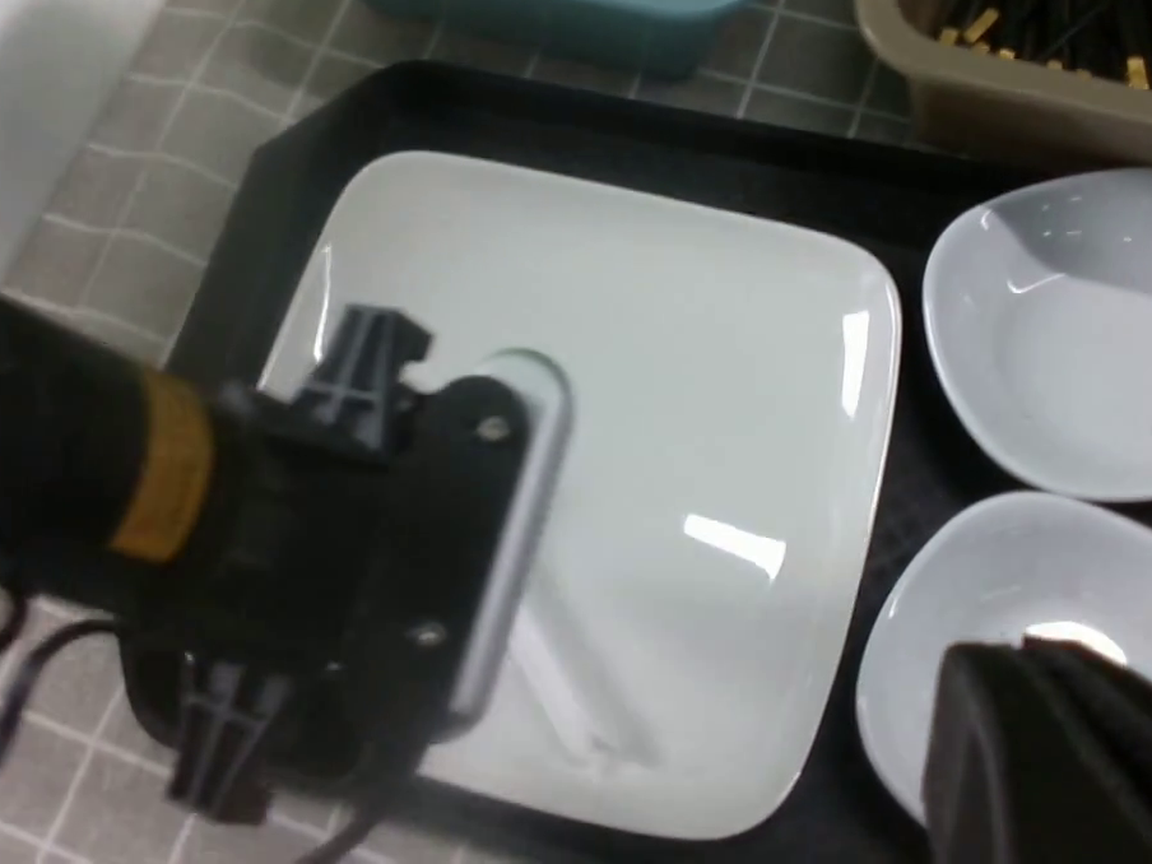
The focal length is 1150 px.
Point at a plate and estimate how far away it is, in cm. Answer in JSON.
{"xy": [710, 317], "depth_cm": 45.6}
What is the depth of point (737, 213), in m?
0.475
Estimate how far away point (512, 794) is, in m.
0.395
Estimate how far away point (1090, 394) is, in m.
0.439
